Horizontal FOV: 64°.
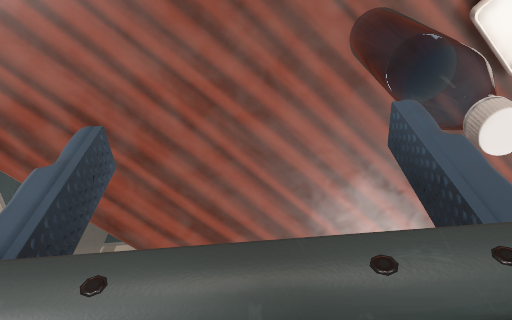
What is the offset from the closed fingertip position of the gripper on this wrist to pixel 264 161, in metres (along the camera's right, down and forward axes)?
(0.014, 0.012, 0.392)

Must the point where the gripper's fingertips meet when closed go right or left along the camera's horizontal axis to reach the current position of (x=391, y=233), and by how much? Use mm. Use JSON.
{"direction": "right", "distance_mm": 28}

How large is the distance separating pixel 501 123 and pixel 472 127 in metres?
0.015

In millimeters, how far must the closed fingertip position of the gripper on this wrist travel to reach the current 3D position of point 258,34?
340

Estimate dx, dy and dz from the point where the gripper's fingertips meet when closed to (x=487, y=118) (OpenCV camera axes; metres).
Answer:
(0.138, -0.014, 0.075)

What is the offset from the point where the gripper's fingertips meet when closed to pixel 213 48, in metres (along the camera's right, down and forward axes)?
(-0.047, -0.121, 0.319)

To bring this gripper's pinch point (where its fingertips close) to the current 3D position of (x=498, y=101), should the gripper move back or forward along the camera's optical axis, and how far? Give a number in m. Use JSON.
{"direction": "forward", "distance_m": 0.081}

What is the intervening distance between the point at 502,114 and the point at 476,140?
2.0 cm

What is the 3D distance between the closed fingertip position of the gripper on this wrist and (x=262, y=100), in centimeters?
35.7

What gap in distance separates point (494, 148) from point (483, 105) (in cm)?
2.7

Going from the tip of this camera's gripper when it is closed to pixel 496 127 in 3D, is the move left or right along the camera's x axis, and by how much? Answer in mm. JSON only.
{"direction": "right", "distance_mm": 144}

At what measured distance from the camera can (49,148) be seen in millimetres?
539

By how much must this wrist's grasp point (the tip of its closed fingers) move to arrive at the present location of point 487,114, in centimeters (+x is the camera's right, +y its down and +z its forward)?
(13.8, -1.7, 7.6)

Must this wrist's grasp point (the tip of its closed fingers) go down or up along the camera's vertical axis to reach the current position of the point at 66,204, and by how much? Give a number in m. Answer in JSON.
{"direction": "down", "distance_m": 0.023}

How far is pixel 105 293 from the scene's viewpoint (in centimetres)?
7.0

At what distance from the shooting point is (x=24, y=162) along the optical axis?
0.548 metres

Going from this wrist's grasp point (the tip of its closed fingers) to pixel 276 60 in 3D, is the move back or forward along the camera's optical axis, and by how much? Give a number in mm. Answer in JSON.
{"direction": "forward", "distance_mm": 327}

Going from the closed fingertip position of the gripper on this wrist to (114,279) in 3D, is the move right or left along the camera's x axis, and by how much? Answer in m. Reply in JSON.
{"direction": "left", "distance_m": 0.022}

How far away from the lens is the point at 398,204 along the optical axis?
595mm

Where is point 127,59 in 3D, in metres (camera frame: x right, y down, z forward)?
(-0.152, -0.119, 0.486)
